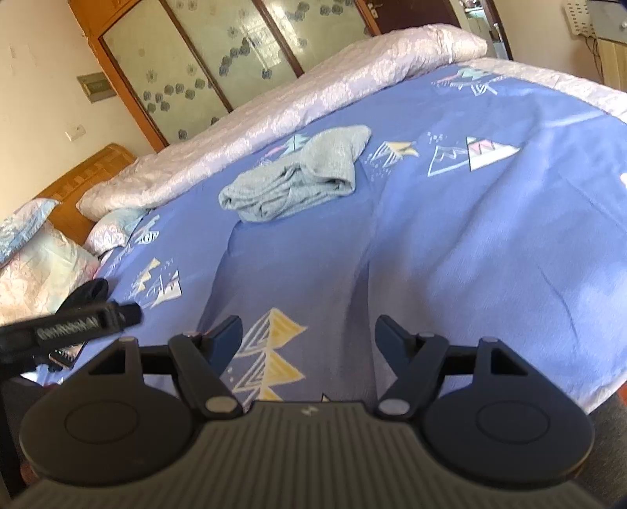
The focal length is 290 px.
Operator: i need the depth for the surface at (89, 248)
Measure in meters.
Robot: 0.99
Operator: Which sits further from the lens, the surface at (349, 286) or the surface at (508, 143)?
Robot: surface at (508, 143)
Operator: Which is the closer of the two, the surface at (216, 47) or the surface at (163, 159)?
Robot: surface at (163, 159)
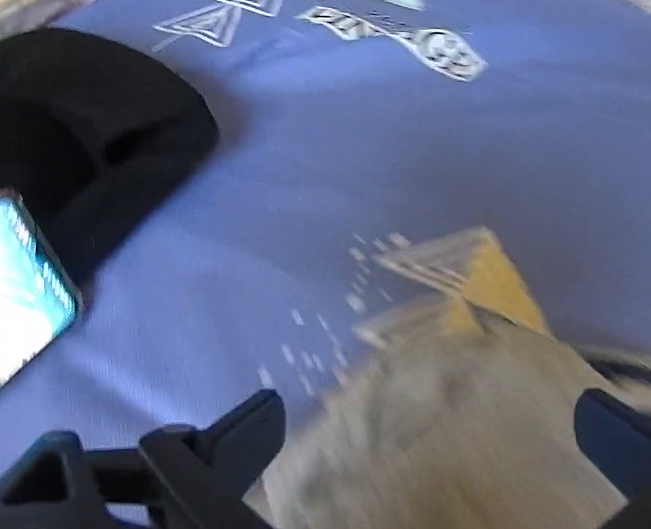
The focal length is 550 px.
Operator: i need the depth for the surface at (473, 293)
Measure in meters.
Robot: 0.25
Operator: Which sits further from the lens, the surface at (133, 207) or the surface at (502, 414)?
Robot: surface at (133, 207)
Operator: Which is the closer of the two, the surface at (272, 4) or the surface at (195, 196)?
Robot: surface at (195, 196)
